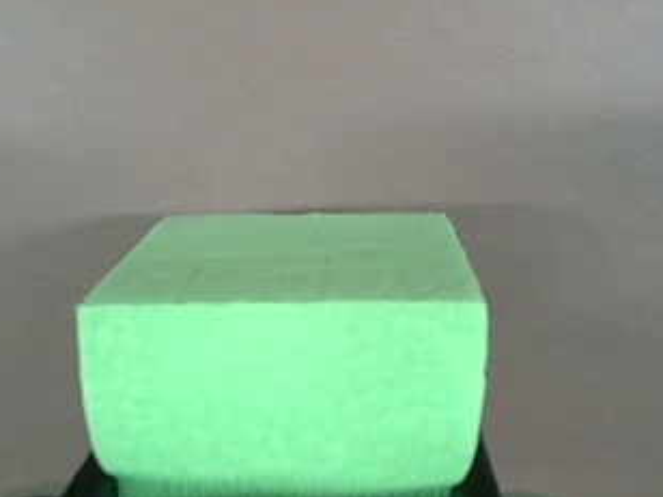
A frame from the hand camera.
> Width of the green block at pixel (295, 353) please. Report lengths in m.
0.060
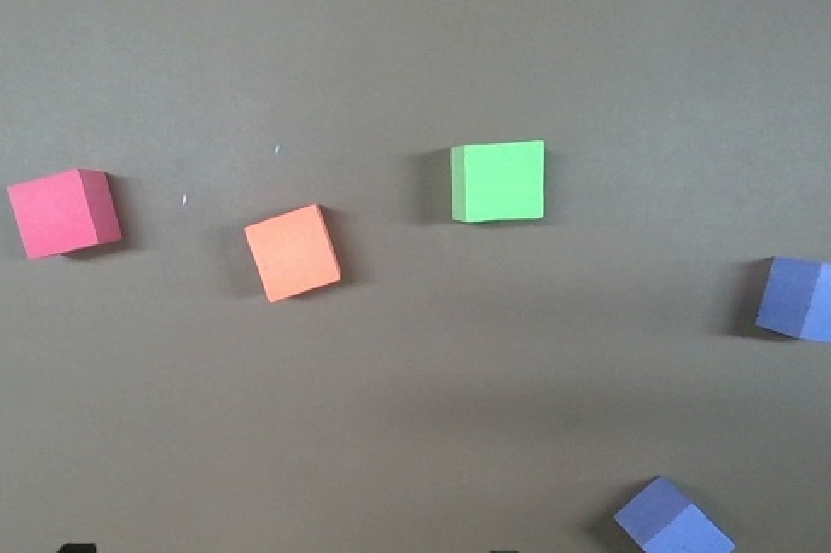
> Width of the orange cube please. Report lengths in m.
0.061
